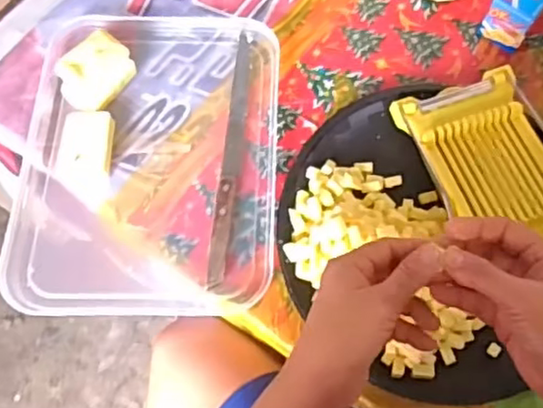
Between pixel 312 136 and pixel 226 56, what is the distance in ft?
0.440

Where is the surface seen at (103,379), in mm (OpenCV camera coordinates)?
(-324, 336, 1313)

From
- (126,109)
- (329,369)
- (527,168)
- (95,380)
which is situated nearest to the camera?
(329,369)

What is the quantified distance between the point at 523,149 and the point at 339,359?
0.300 metres

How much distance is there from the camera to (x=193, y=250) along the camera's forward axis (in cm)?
60.3

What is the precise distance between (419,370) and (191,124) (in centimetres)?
32.0

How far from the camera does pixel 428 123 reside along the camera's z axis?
1.990 feet

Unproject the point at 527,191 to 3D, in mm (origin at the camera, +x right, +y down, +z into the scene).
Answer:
(234, -12, 567)

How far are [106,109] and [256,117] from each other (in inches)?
5.96

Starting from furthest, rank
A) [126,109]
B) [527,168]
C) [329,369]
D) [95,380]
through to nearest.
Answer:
[95,380] > [126,109] > [527,168] > [329,369]

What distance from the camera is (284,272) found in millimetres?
579

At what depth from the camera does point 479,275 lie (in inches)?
16.63

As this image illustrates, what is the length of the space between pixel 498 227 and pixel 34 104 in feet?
1.541

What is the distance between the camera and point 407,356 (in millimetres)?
550

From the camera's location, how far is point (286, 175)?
0.615 metres

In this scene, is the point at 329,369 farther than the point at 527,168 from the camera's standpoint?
No

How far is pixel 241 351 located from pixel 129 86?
290 millimetres

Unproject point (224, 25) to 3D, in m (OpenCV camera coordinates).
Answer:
(-0.051, -0.196, 0.685)

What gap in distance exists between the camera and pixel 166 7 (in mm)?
700

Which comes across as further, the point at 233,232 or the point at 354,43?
the point at 354,43

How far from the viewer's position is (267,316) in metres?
0.583

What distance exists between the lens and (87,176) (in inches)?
24.38

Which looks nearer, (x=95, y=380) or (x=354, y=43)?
(x=354, y=43)
